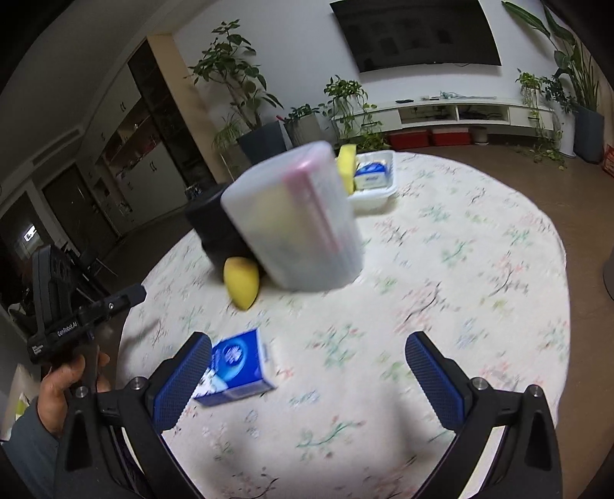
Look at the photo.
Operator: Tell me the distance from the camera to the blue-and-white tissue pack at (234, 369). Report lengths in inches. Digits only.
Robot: 6.7
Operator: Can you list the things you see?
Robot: I can see a blue-and-white pack, a yellow object, a frosted container, a black object, a white tray with things in it, potted plants, a TV and a hand holding a black device.
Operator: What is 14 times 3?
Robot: It's 42.
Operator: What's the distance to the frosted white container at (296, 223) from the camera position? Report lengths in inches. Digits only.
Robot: 7.4
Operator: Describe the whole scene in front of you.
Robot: My gripper is open over a table with a white floral covering, where a blue-and-white pack, a yellow object, a frosted container and a small white tray sit. Behind the table is a room with potted plants, a wall-mounted TV and a low white cabinet. On the left, someone's hand is holding a black device.
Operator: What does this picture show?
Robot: It shows my open gripper over a floral-covered table with a few household items on it, in a room with plants and a TV.
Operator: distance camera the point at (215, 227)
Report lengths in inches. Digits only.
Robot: 10.0
